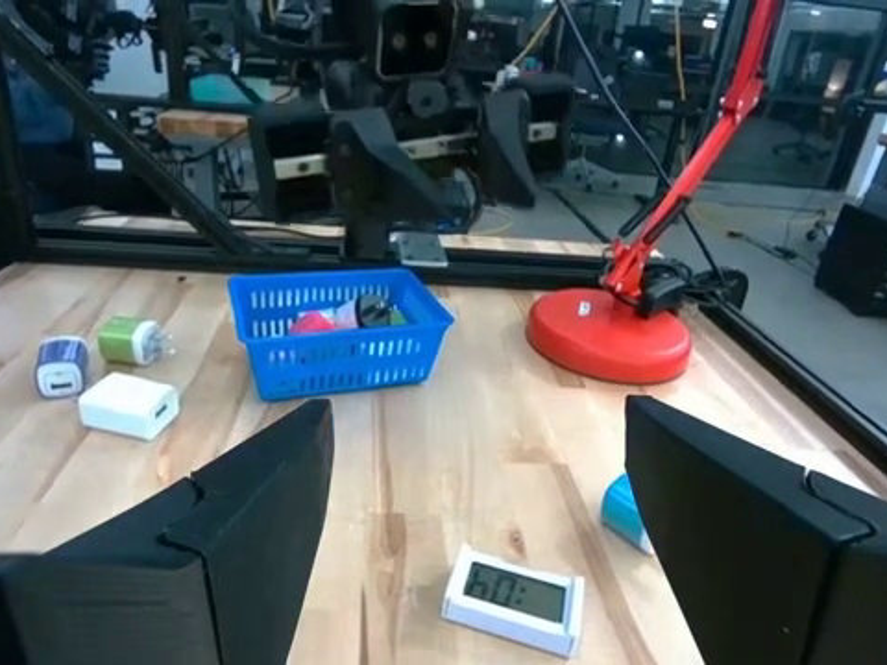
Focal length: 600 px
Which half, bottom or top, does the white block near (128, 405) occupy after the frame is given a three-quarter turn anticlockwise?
top

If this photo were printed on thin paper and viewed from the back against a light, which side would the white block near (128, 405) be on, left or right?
right

